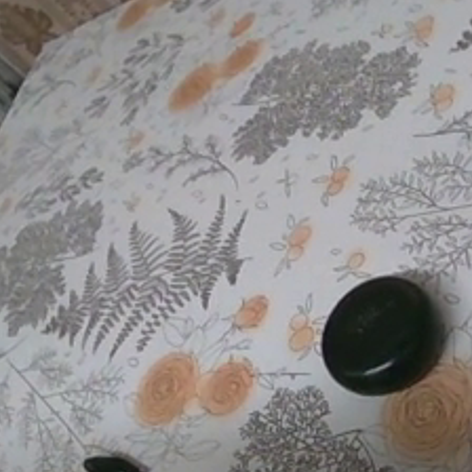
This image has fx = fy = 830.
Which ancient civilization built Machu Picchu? Machu Picchu was built by the Inca.
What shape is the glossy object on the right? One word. Round
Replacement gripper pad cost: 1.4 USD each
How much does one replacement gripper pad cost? One replacement gripper pad costs 1.4 USD.
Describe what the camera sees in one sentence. A glossy black rounded object sits on a white cloth printed with grey ferns and orange flowers, with a bit of something dark at the bottom edge.
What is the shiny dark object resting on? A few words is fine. On a floral-patterned cloth
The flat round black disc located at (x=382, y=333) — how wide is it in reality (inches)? 1.9
